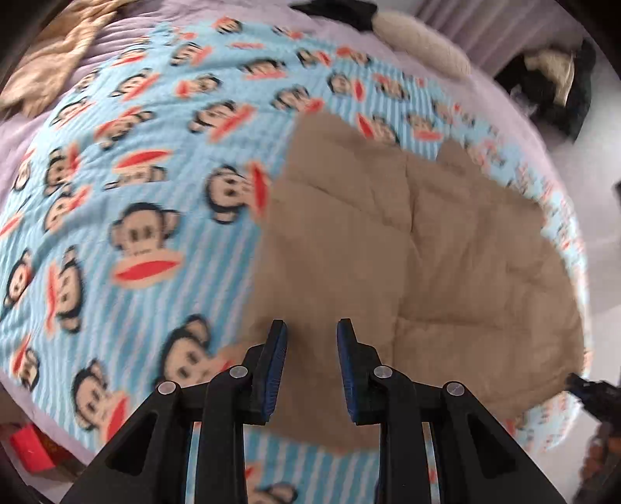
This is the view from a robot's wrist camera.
can see the blue blanket: Yes
the spot at pixel <132, 317> distance from viewpoint (cm): 15
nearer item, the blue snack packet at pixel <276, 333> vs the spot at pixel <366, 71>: Not in view
